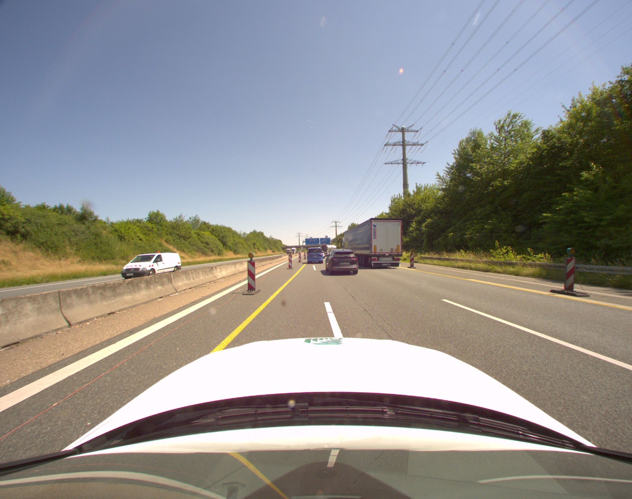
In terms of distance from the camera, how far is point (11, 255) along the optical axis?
22.4 meters

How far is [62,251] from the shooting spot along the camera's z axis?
26669 millimetres

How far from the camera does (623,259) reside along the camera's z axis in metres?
10.7

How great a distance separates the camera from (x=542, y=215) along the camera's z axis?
15815 millimetres

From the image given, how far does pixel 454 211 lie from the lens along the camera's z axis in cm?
2863

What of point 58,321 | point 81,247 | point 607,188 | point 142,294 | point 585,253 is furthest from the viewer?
point 81,247

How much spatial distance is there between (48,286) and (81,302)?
16.8 m

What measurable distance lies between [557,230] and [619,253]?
3.87m

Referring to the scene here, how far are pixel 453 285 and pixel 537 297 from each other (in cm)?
267

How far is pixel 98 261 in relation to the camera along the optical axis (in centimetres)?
2940

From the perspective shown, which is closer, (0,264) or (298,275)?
(298,275)

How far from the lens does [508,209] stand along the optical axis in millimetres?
21606

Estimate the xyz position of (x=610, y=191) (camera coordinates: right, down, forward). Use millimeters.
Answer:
(16199, -3140, 13199)

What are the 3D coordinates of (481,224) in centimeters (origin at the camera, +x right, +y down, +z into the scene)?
(1570, -224, 2303)

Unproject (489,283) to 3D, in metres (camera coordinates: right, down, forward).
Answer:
(7.08, 1.48, 9.87)

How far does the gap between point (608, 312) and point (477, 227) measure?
785 inches

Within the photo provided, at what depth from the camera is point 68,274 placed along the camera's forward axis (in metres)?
22.0

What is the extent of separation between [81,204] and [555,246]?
169ft

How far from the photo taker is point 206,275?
473 inches

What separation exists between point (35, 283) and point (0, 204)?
20871mm

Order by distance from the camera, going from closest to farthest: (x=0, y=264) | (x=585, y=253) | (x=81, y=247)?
(x=585, y=253) < (x=0, y=264) < (x=81, y=247)

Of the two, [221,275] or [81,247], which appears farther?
[81,247]

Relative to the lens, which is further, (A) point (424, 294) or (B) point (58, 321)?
(A) point (424, 294)
